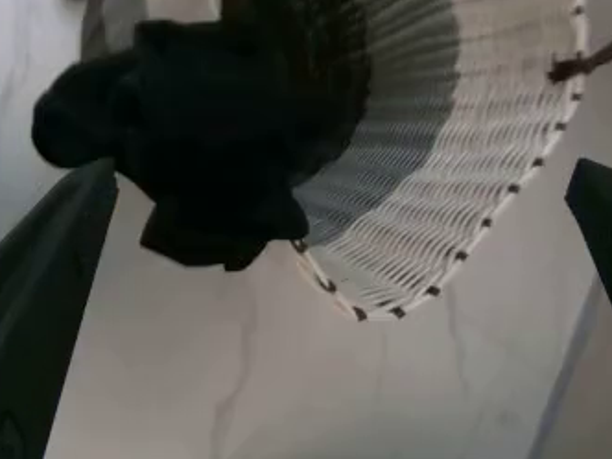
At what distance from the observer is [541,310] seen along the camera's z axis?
3.753ft

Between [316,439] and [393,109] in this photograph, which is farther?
[316,439]

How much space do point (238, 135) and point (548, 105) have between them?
1.008ft

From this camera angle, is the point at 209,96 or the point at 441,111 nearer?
the point at 209,96

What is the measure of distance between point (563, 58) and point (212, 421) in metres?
0.653

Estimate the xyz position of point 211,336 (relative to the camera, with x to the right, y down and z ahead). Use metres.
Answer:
(-0.134, 0.149, 0.848)

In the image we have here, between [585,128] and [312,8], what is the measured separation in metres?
0.671

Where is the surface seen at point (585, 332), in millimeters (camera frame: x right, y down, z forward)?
(552, 203, 1200)

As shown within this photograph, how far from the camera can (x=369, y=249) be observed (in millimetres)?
537

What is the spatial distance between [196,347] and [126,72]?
57.0 cm

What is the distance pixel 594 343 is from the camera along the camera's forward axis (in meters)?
1.187

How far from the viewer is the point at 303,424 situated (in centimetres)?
93.1

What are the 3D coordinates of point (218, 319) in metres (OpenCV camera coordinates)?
(-0.124, 0.127, 0.852)

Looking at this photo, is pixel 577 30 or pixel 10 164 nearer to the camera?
pixel 577 30

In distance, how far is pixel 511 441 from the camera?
1144mm

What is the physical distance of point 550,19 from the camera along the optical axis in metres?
0.508

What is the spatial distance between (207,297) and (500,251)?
1.794 feet

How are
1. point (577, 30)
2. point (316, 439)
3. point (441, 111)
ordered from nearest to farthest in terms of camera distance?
point (577, 30)
point (441, 111)
point (316, 439)

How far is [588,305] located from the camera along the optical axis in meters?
1.204

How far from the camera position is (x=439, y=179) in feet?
1.848

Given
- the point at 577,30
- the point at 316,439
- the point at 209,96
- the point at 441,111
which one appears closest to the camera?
the point at 209,96

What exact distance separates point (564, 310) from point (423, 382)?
13.74 inches

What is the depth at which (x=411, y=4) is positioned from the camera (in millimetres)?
644
